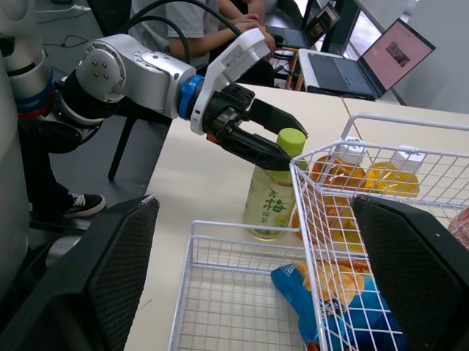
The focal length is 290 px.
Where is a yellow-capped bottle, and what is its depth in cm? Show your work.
Pixel: (394, 178)
Endpoints: (371, 167), (416, 172)
Size in the image = √((416 - 371)² + (172 - 167)²) = 45 px
True size ≈ 4.9 cm
Depth = focal length · true size / size in the image = 290 · 4.9 / 45 = 31.6 cm
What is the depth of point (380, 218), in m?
0.086
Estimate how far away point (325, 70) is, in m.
1.226
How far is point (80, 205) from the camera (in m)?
1.231
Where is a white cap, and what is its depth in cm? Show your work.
Pixel: (407, 160)
Endpoints: (395, 153), (420, 165)
Size in the image = √((420 - 395)² + (165 - 153)²) = 28 px
True size ≈ 2.9 cm
Depth = focal length · true size / size in the image = 290 · 2.9 / 28 = 30.0 cm
